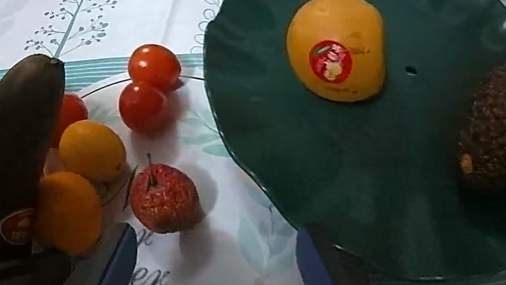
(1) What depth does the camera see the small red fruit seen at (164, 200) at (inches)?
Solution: 5.4 inches
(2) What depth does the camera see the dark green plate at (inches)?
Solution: 5.8 inches
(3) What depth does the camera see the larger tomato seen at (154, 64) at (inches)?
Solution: 7.1 inches
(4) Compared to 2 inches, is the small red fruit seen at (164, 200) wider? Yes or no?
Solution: no
